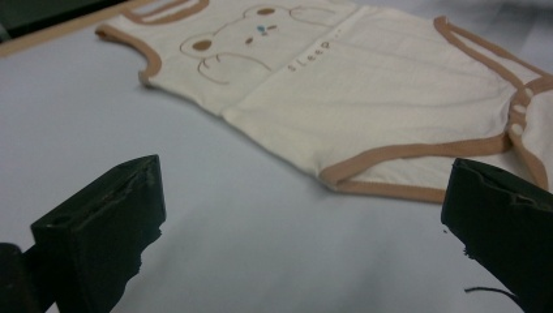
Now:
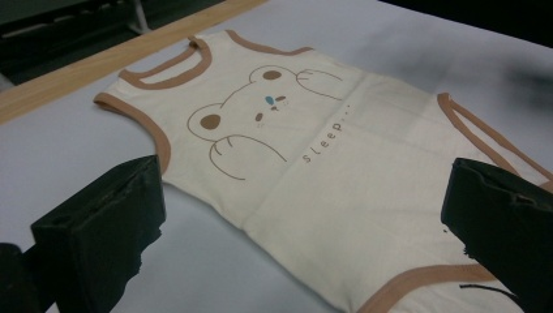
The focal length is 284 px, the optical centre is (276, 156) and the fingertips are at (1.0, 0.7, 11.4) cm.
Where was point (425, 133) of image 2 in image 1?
[418, 48]
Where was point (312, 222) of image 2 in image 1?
[290, 111]
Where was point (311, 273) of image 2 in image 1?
[284, 146]
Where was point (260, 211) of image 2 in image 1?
[239, 104]
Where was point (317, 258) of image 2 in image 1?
[292, 137]
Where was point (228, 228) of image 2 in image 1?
[208, 116]
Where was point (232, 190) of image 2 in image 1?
[214, 90]
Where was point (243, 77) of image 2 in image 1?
[237, 14]
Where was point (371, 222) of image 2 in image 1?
[350, 111]
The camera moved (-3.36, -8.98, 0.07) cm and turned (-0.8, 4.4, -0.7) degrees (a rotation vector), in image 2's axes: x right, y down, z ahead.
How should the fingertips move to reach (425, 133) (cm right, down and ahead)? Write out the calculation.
Same point in image 1: (418, 48)
Lens distortion: small
Without the rotation = (418, 48) rotated by (0.8, -4.4, 0.7) degrees = (394, 49)
Shift in y = 49 - 133 = -84 px
Pixels from centre = 49 - 156 = -107 px
Depth = (focal length · move down - pixels from centre · move ahead) / shift = (284 · (-8.98) - (-107) · 0.07) / (-84) = (-2550.32 - (-7.49)) / (-84) = -2542.83 / (-84) = 30.3 cm
Right of the camera ≈ 16.1 cm
Down from the camera ≈ -2.5 cm
Offset = (right, down, depth) - fingertips = (16.1, -2.5, 30.3) - (1.0, 0.7, 11.4) = (15.1, -3.2, 18.9) cm
Between the fingers? no
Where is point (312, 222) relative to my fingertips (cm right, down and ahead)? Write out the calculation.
Same point in image 1: (290, 111)
Lens distortion: small
Without the rotation = (290, 111) rotated by (0.8, -4.4, 0.7) degrees = (269, 107)
Shift in y = 107 - 222 = -115 px
Pixels from centre = 107 - 156 = -49 px
Depth = (focal length · move down - pixels from centre · move ahead) / shift = (284 · (-8.98) - (-49) · 0.07) / (-115) = (-2550.32 - (-3.43)) / (-115) = -2546.89 / (-115) = 22.1 cm
Right of the camera = (x - centre x) · depth / focal length = (312 - 276) · 22.1 / 284 = 2.8 cm
Down from the camera = (y - centre y) · depth / focal length = (222 - 156) · 22.1 / 284 = 5.1 cm
Offset = (right, down, depth) - fingertips = (2.8, 5.1, 22.1) - (1.0, 0.7, 11.4) = (1.8, 4.4, 10.7) cm
Between the fingers? no
